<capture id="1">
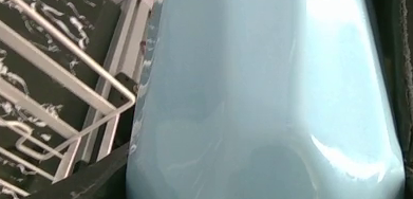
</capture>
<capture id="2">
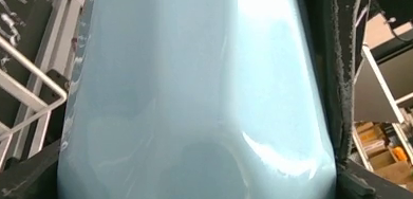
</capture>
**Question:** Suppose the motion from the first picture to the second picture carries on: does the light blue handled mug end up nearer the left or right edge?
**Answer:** left

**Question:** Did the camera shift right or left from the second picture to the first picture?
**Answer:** left

